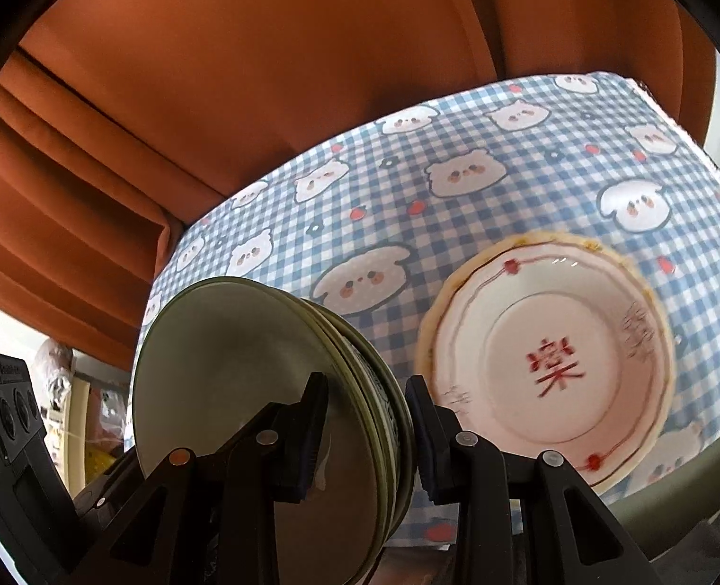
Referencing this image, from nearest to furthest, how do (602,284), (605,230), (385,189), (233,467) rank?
(233,467) → (602,284) → (605,230) → (385,189)

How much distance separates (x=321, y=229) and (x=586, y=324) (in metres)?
0.327

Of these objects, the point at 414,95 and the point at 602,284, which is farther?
the point at 414,95

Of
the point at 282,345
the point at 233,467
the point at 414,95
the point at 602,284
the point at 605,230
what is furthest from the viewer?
the point at 414,95

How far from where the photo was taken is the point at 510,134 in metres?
0.327

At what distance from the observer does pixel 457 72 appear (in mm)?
372

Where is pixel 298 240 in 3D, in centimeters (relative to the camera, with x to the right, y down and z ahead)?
(-8.5, -7.2, 39.6)

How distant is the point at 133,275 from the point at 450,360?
80.8 cm

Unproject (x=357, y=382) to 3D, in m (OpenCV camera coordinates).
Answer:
(-0.001, 0.026, 0.081)

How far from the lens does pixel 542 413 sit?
0.526 feet

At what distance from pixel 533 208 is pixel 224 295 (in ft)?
0.986

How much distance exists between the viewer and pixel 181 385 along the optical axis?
12.0cm

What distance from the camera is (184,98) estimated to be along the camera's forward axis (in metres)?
0.352

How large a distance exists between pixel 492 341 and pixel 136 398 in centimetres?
22.9

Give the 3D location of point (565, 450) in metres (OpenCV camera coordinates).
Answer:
(0.138, 0.103, 0.137)

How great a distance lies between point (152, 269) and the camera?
65.3 centimetres

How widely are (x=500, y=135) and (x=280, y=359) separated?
40.2 centimetres

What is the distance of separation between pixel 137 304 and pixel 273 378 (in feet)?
2.987

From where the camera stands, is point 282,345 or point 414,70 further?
point 414,70

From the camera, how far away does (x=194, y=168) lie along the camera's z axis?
1.613 feet

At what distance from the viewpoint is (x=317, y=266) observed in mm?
355

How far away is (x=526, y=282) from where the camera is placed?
0.648 ft
